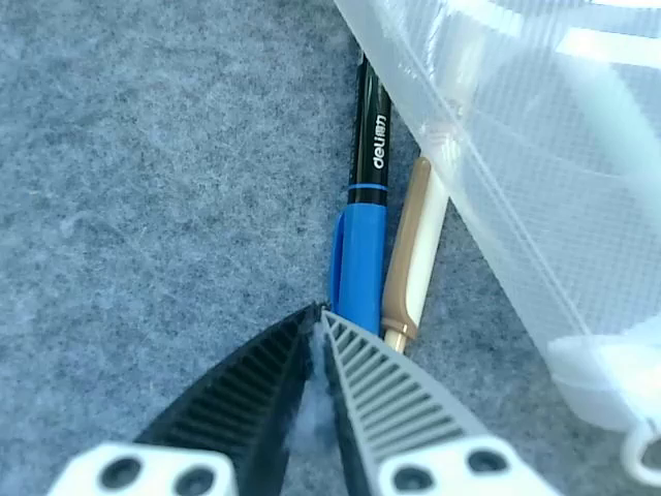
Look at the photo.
greater camera distance (the spot at pixel [404, 282], the spot at pixel [212, 409]) = spot at pixel [404, 282]
the beige pen at [413, 259] to the blue cap at [360, 247] dist (m) = 0.015
the blue cap at [360, 247] z distance from camera (m) = 0.129
the beige pen at [413, 259] camera distance (m) = 0.127
the spot at pixel [607, 90] camera distance (m) = 0.132
the spot at pixel [298, 102] camera depth (m) = 0.142
the spot at pixel [457, 88] depth (m) = 0.132
the spot at pixel [19, 185] depth from viewpoint (m) = 0.149
